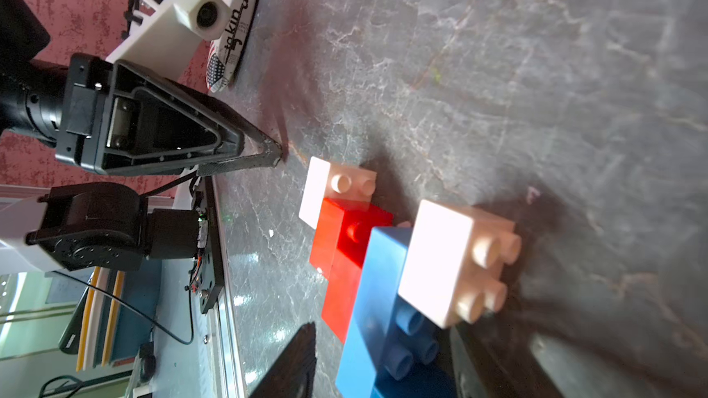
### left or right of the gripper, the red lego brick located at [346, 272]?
left

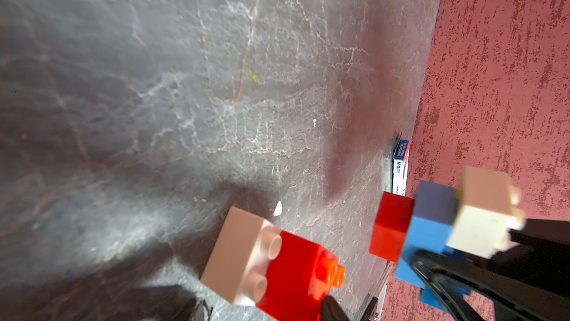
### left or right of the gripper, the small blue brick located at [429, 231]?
right

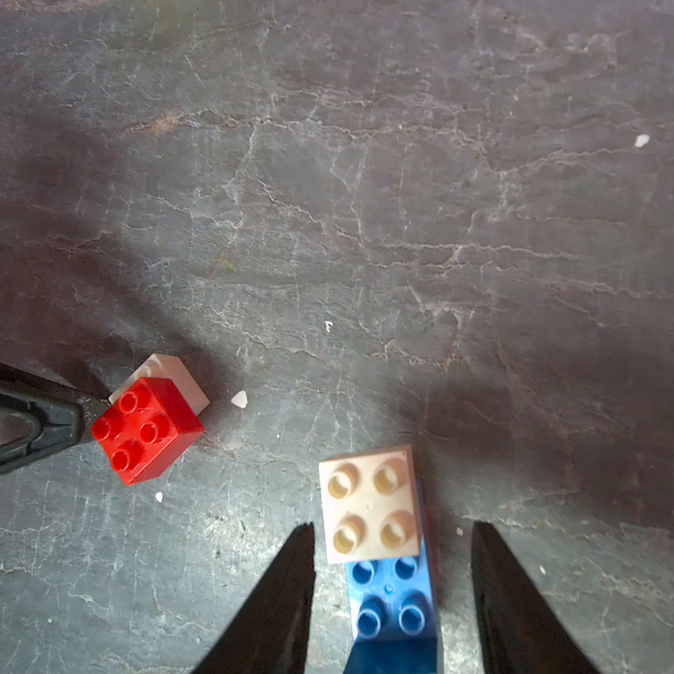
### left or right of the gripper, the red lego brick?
left

